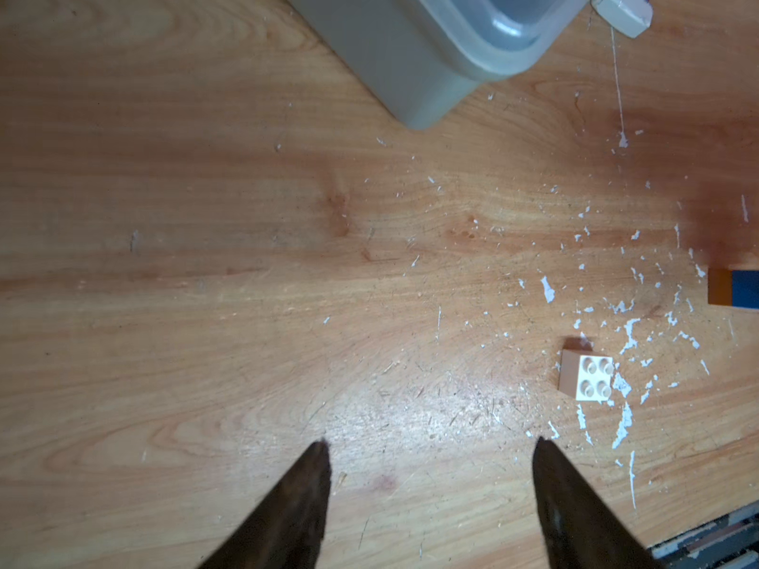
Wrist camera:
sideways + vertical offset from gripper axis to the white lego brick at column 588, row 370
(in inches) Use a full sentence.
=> The in-plane displacement from the gripper axis to the white lego brick at column 588, row 370 amounts to 4.9 in to the right and 3.4 in down.
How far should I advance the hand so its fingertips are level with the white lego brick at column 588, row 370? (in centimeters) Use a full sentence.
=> Projected onto the approach axis, the distance from the fingertips to the white lego brick at column 588, row 370 comes to 12.7 cm.
